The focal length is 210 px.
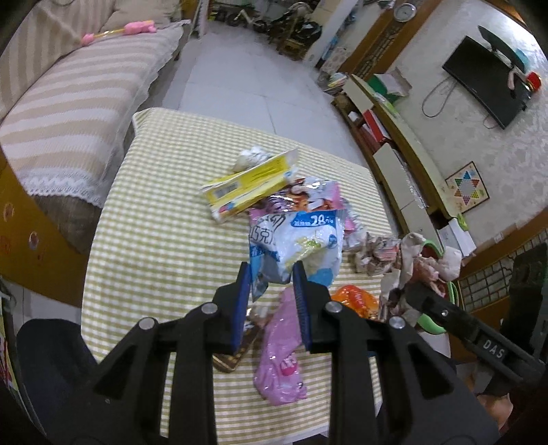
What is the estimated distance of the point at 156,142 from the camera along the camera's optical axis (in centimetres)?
28.9

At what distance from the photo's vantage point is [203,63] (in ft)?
4.506

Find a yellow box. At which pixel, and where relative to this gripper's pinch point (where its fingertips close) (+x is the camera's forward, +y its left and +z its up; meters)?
(247,185), offset (0.135, 0.032, 0.073)

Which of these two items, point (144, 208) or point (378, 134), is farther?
point (378, 134)

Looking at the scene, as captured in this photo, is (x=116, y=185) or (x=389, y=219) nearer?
(x=116, y=185)

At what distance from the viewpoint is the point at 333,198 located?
0.956 feet

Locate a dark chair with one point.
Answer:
[52, 359]

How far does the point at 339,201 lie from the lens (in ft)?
0.939

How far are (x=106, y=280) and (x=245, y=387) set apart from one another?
0.641 ft

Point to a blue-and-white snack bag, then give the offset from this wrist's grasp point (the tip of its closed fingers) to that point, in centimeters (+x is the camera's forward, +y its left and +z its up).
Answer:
(302, 239), offset (0.1, -1.9, 1.9)

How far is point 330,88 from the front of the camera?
194.2 centimetres

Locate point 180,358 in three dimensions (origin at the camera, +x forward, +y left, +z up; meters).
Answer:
(0.052, 0.030, -0.047)

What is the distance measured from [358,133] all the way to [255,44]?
6.765 ft

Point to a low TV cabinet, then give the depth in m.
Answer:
[394, 136], 1.234 m

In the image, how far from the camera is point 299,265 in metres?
0.117

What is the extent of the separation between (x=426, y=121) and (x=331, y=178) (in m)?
1.600

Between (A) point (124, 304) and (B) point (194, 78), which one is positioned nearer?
(A) point (124, 304)

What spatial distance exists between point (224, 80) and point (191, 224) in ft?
4.929

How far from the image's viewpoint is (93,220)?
28.6cm

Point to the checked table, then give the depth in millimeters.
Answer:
[153, 213], 236 millimeters

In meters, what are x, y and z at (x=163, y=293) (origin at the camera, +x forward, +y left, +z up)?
(0.197, 0.120, -0.086)

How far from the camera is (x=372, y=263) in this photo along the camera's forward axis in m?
0.312

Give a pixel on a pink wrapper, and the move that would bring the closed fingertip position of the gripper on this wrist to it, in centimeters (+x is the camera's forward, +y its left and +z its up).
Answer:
(280,356), offset (6.0, -0.8, -11.9)
